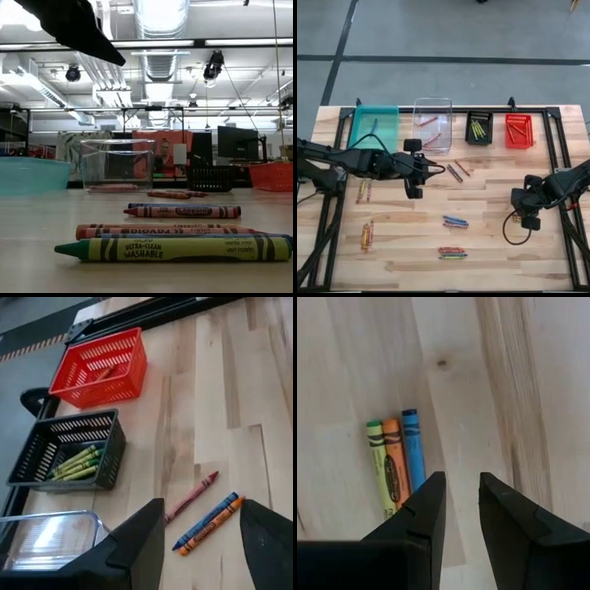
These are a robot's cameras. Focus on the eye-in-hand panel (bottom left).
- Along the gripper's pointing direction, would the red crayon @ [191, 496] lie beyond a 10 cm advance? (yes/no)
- yes
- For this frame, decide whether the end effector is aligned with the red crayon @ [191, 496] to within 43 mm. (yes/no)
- no
